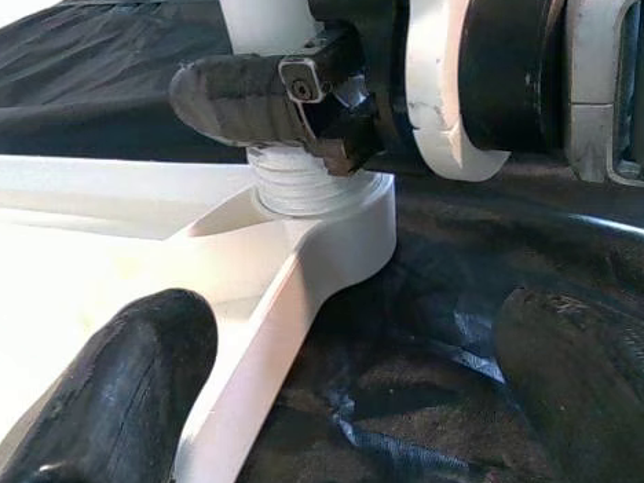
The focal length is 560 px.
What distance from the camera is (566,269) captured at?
0.694 ft

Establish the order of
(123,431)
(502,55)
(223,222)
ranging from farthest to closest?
(223,222) > (502,55) > (123,431)

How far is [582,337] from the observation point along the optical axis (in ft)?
0.26

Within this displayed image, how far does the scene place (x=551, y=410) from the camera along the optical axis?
83 mm

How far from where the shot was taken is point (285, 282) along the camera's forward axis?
0.18 meters

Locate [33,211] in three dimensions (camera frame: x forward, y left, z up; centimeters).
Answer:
(30.7, 16.1, 1.7)

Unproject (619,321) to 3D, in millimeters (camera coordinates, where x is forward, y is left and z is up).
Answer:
(76, -41, -11)

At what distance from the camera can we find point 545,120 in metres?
0.12

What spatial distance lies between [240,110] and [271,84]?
0.01 meters

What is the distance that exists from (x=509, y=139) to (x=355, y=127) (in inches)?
1.61

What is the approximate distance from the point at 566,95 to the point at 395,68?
4.2 cm

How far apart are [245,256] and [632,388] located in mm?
159

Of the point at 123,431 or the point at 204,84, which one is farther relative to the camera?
the point at 204,84

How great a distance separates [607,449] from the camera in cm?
7.0

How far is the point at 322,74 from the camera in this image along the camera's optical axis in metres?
0.14

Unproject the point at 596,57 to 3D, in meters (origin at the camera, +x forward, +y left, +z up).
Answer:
(0.105, -0.051, 0.034)

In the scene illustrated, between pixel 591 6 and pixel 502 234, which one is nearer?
pixel 591 6

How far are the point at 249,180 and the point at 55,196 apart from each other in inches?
5.12

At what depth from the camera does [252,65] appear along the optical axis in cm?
15.7

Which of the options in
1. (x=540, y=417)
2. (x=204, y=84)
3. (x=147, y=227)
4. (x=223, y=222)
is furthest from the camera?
(x=147, y=227)

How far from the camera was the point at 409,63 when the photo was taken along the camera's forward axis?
0.12 m

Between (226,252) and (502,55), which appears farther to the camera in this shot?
(226,252)
